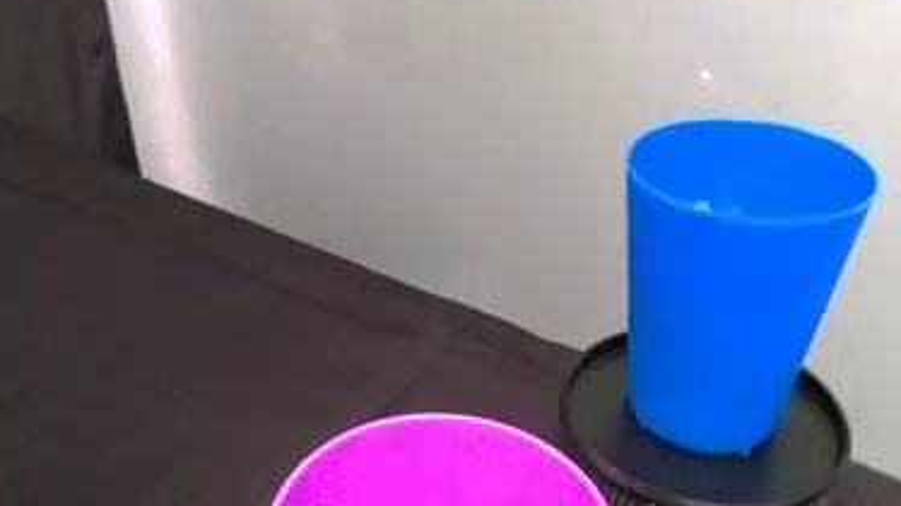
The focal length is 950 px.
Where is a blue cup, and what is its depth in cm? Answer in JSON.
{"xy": [711, 232], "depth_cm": 23.1}
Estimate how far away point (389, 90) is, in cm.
85.7
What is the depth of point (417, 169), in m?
0.88
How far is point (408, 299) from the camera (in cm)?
51.0
